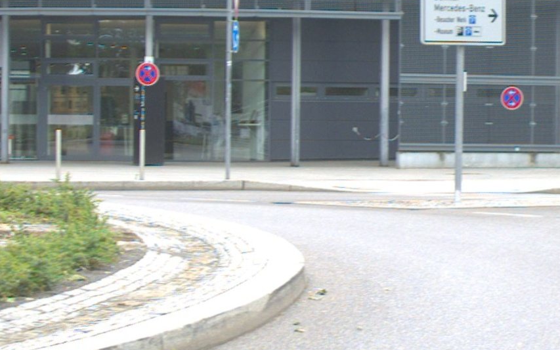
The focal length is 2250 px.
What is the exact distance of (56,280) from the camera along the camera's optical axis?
1436 cm

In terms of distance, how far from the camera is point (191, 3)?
62398mm

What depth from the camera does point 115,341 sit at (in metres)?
12.1

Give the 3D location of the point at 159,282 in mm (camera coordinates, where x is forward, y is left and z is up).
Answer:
(16249, 875, -767)

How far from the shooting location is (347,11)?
194 ft

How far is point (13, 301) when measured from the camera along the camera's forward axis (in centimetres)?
1367

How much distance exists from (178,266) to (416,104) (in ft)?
152

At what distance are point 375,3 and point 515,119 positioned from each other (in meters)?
7.34

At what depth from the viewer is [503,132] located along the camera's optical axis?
60.2 m

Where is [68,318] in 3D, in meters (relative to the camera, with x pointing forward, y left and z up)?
(13.66, 1.29, -0.86)

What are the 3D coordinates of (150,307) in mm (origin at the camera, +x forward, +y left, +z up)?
(14472, 831, -847)

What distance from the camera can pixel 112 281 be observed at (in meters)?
16.0

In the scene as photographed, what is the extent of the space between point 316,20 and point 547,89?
8.45 m

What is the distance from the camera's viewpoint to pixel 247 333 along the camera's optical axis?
13.4 m

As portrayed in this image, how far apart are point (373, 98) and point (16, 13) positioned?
1034 centimetres

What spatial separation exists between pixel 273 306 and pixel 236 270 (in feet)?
11.3

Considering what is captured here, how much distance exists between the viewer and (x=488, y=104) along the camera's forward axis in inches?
2368
